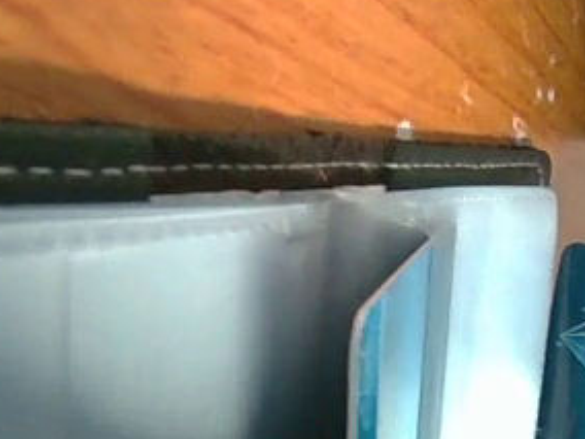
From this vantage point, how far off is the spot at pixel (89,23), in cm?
6.6
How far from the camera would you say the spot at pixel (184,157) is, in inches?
2.9
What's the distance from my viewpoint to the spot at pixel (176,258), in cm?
7.0
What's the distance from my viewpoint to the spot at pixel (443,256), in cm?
11.3
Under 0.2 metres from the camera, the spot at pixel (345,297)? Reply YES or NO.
YES
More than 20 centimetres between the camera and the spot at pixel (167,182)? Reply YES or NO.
NO
